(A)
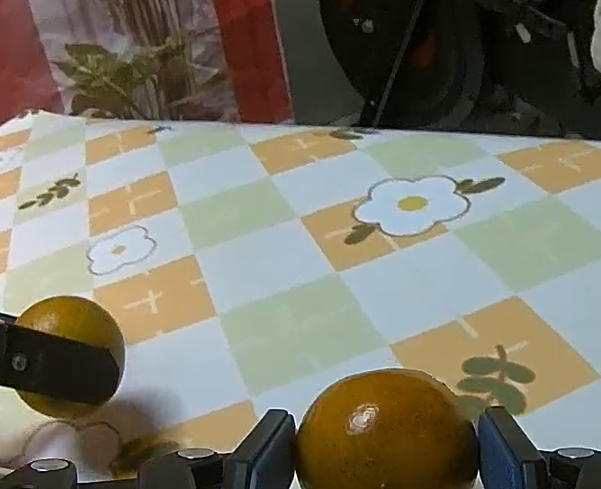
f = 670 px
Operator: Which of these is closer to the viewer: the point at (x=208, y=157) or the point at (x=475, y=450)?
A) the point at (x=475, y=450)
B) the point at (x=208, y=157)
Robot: A
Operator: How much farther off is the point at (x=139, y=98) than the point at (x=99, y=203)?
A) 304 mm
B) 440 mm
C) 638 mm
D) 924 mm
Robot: C
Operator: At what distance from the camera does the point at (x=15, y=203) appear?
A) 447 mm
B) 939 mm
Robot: A
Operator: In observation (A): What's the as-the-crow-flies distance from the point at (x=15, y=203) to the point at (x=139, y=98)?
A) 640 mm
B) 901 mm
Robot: A
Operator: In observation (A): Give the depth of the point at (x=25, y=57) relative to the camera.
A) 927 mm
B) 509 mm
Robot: A
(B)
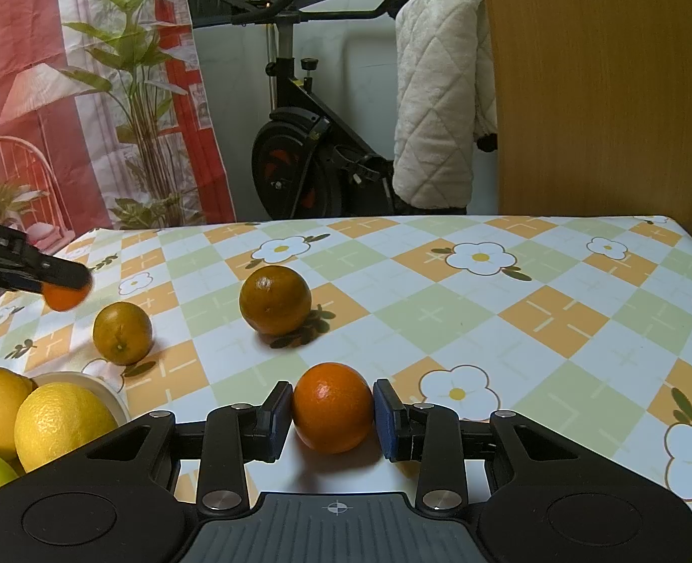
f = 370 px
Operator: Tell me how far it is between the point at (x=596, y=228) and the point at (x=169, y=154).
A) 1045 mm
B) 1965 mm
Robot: A
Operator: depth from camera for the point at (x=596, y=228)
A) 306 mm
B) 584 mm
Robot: A
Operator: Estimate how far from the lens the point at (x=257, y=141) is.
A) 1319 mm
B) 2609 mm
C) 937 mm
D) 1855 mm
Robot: A
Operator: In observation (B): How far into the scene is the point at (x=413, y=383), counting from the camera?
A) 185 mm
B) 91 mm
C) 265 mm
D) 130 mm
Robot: A
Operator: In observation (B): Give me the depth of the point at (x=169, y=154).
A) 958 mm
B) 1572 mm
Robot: A
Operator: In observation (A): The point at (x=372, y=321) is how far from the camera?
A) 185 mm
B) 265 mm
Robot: B
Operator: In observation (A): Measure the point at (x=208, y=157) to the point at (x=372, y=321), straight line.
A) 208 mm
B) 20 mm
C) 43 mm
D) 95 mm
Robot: A
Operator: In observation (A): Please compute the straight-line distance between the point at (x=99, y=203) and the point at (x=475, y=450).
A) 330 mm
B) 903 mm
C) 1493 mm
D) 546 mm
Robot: A
